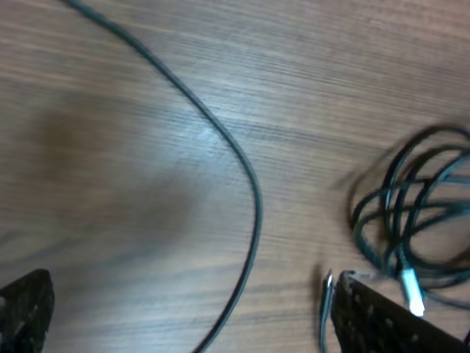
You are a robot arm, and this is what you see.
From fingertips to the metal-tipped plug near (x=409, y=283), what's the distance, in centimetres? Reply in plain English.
The distance from the fingertips to the metal-tipped plug near (x=409, y=283) is 19.6cm.
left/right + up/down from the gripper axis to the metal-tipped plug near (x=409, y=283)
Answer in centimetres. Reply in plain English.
The sideways and vertical offset from the gripper's axis to the metal-tipped plug near (x=409, y=283) is 14.7cm right and 8.9cm down.
